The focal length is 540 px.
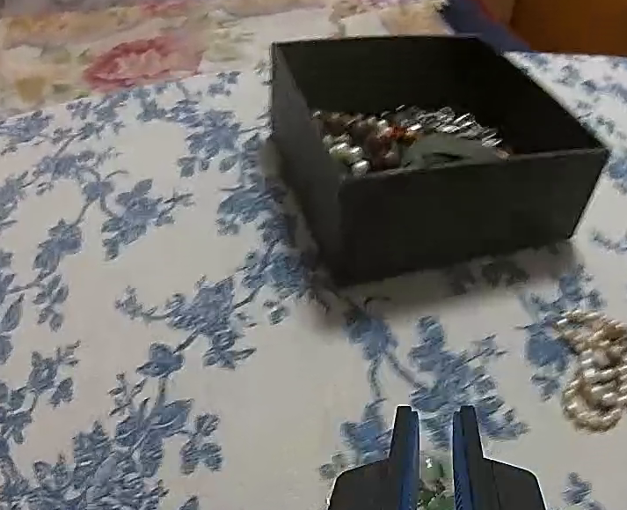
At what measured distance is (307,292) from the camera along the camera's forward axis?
0.734ft

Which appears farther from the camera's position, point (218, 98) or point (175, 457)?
point (218, 98)

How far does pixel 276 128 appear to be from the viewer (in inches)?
11.34

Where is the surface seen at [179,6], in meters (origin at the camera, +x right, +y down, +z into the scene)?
(-0.366, -0.620, 1.249)

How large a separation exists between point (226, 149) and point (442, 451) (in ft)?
0.664

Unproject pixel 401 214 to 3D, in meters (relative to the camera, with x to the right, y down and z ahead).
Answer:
(0.033, -0.015, 0.204)

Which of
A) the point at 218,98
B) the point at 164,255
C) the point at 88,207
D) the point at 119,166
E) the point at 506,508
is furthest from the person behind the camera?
the point at 218,98

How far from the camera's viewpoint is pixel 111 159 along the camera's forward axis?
0.293 meters

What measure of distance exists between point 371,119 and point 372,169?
2.31 inches

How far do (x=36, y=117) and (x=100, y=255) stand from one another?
0.161 meters

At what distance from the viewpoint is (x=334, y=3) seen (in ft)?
4.201

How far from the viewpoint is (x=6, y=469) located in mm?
163

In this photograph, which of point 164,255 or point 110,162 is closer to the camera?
point 164,255

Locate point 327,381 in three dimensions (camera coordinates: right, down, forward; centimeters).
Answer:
(0.4, 4.6, 19.4)

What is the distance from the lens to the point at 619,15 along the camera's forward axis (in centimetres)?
135.6

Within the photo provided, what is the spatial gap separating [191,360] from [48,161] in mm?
176

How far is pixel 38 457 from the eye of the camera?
167mm

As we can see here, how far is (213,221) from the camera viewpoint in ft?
0.838

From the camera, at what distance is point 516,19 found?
5.889ft

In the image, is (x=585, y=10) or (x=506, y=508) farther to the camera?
(x=585, y=10)

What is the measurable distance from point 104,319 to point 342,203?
0.358ft

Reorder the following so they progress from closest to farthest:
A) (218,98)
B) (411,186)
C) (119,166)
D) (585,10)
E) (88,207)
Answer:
1. (411,186)
2. (88,207)
3. (119,166)
4. (218,98)
5. (585,10)

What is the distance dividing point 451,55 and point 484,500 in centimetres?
27.5
